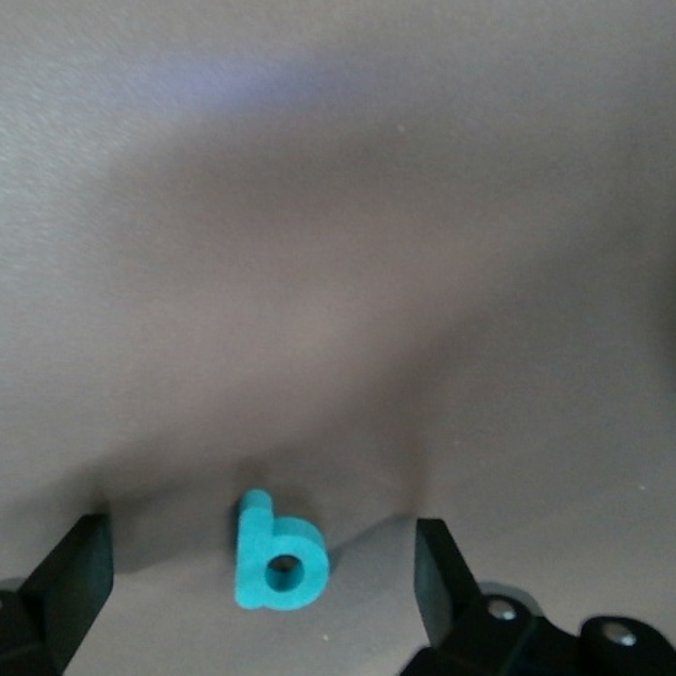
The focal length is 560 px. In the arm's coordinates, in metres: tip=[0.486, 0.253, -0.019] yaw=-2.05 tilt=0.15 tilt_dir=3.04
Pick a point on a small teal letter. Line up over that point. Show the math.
Small teal letter: pixel (270, 538)
Spot straight below the gripper: (268, 534)
Error right in the image ≈ 0.001 m
Error up in the image ≈ 0.012 m
Image right, in the arm's axes = (cos(yaw), sin(yaw)) = (cos(-2.05), sin(-2.05)) = (-0.461, -0.887)
Image up, in the arm's axes = (-sin(yaw), cos(yaw)) = (0.887, -0.461)
Move = error right × image right + error up × image up = 0.001 × (-0.461, -0.887) + 0.012 × (0.887, -0.461) = (0.010, -0.006) m
Goal = tip + move = (0.486, 0.253) + (0.010, -0.006) = (0.496, 0.247) m
Length of the move = √(0.010² + (-0.006)²) = 0.012 m
Lined up to begin with (within 0.02 m)? 0.012 < 0.02, so yes
